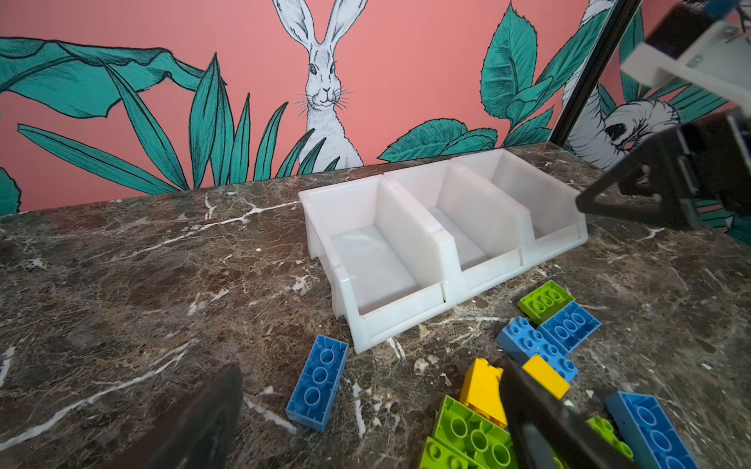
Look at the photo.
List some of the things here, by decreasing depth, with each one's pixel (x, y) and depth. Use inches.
- white plastic bin: [397, 250], 14.3 in
- green toy brick: [547, 299], 12.5 in
- blue toy brick: [568, 328], 11.0 in
- blue toy brick: [519, 338], 10.8 in
- yellow toy brick: [480, 393], 8.7 in
- blue toy brick: [642, 423], 8.5 in
- blue toy brick: [310, 405], 8.3 in
- green toy brick: [482, 443], 8.1 in

